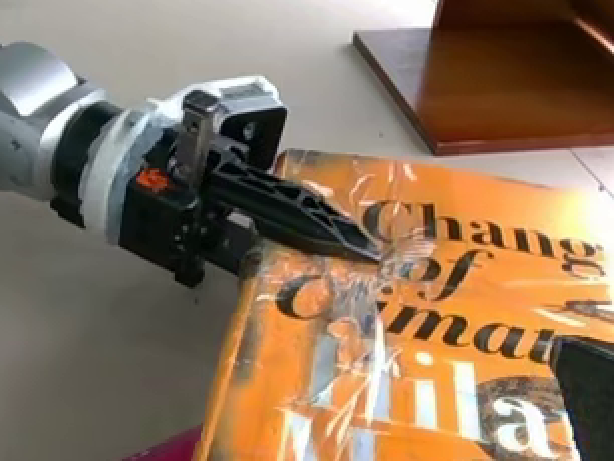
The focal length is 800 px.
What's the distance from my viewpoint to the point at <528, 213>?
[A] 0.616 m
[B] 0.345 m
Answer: B
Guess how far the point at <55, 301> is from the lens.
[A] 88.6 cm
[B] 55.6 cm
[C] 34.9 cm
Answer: C
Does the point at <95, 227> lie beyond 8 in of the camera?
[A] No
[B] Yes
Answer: B
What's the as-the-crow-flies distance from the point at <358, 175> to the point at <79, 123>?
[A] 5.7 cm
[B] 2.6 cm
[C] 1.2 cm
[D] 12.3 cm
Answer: D
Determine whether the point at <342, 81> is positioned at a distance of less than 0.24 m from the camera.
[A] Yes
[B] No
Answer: B
